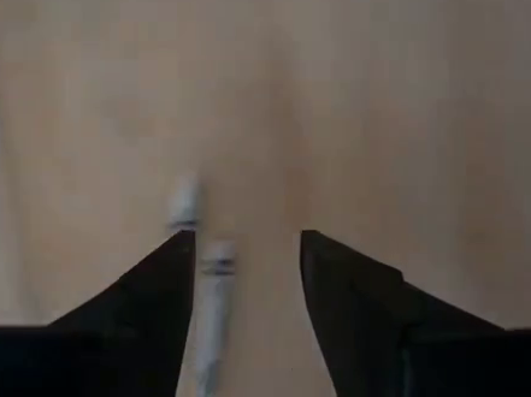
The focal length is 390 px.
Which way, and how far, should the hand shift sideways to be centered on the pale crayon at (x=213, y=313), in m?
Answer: Best guess: 0.012 m left.
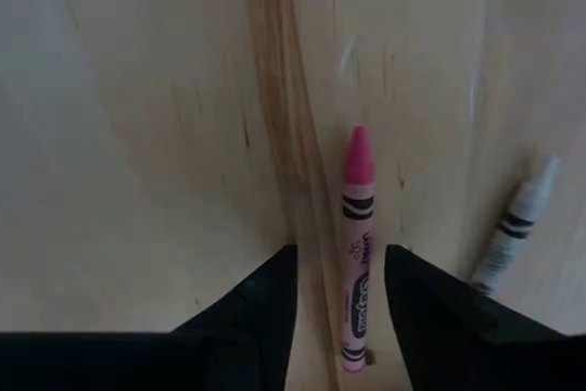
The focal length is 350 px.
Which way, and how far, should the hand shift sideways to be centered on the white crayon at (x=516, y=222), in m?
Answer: Best guess: 0.055 m right.
